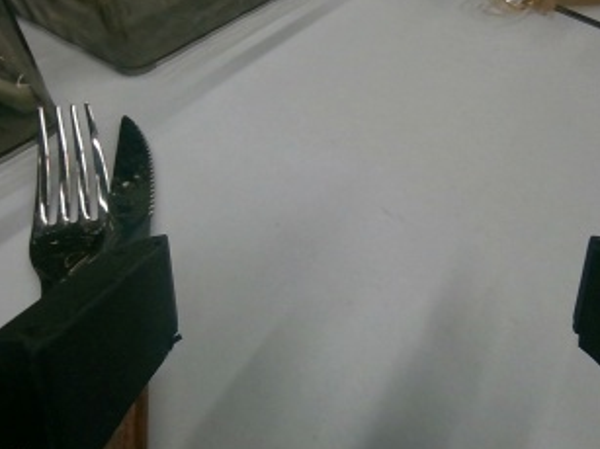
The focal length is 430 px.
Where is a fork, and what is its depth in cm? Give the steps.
Pixel: (69, 215)
Opposite edges: (35, 196), (105, 202)
Span in the image = sqrt((105 - 35)^2 + (202 - 196)^2) = 70 px
True span ≈ 2.4 cm
Distance = focal length * true span / span in the image = 430 * 2.4 / 70 = 14.7 cm
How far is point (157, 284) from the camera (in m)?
0.08
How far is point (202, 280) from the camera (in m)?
0.14
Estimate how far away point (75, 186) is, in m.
0.15
